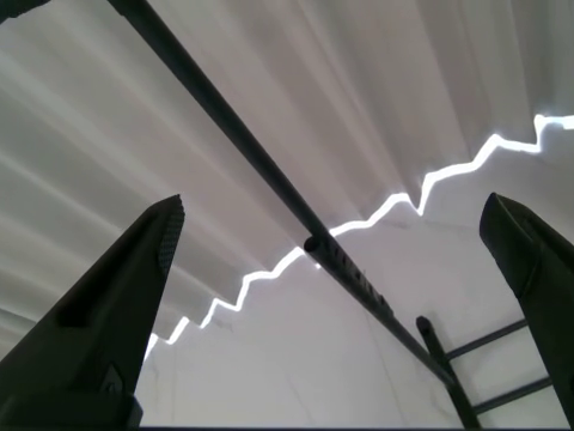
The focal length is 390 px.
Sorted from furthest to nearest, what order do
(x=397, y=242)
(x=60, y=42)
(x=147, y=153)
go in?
(x=397, y=242) > (x=147, y=153) > (x=60, y=42)

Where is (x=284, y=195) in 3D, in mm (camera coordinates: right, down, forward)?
(-3, -22, 429)

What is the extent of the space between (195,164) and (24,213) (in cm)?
49.2

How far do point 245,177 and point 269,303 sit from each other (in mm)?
504

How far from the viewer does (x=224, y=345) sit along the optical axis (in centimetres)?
142.3

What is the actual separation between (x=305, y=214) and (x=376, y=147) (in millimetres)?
807

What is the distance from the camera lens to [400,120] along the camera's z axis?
1.146 metres

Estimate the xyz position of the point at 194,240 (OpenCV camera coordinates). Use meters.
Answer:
(-0.316, 0.084, 1.333)

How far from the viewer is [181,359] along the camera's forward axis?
4.876 ft

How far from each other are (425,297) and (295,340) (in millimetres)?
443

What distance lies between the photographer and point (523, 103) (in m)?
1.109

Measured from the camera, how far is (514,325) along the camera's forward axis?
37.85 inches

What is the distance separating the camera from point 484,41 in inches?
39.57

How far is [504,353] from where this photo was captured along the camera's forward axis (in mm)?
944

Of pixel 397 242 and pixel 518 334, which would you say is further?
pixel 397 242

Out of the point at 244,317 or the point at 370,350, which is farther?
the point at 244,317

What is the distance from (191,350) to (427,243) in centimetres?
95.5

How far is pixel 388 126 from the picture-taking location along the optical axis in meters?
1.150

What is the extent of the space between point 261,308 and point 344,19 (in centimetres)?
98.7

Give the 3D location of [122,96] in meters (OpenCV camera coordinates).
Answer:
(-0.404, -0.293, 0.959)

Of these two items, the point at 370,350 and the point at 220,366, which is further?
the point at 220,366

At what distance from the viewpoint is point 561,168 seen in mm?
1119

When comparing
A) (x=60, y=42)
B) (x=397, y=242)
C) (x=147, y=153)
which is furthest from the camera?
(x=397, y=242)
